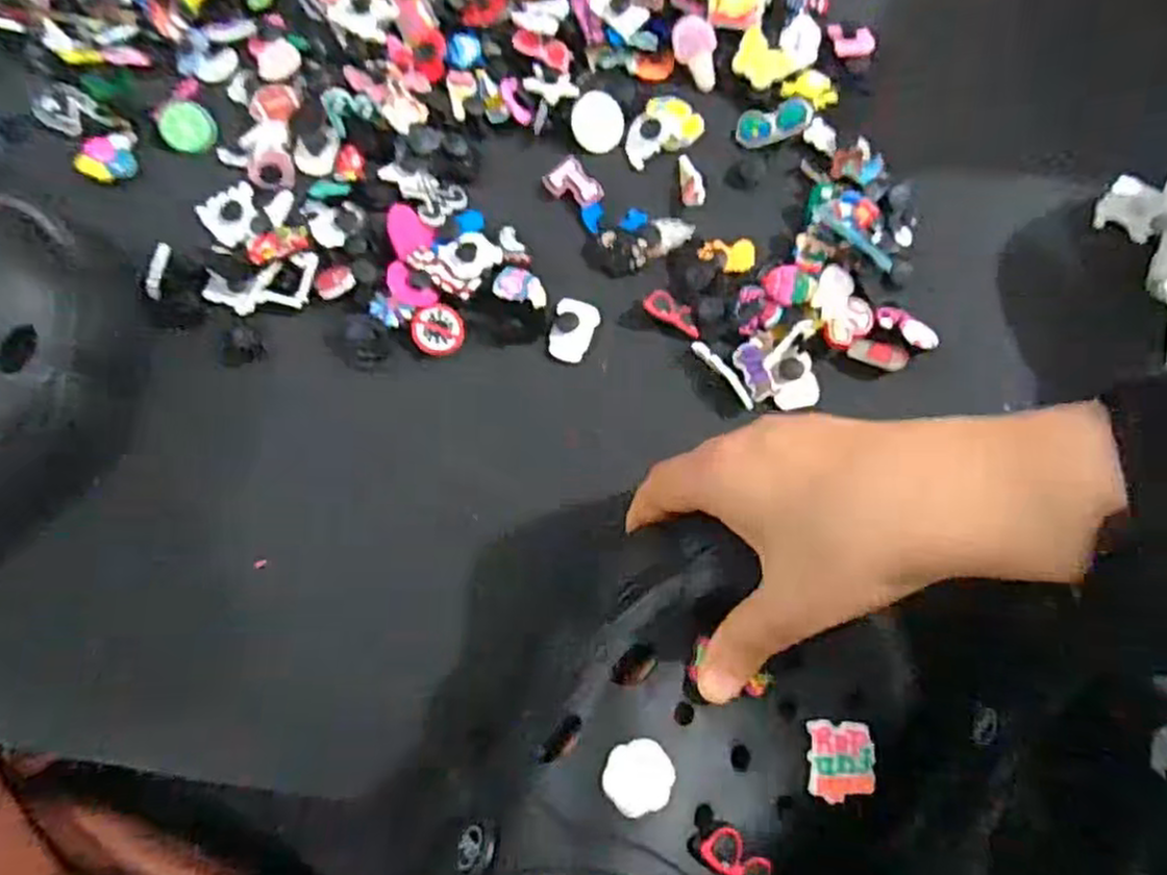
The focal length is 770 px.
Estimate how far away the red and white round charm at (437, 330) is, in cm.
37.8
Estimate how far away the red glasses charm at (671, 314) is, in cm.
37.5
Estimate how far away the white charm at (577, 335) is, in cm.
38.0
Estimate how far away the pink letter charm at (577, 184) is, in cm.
39.5
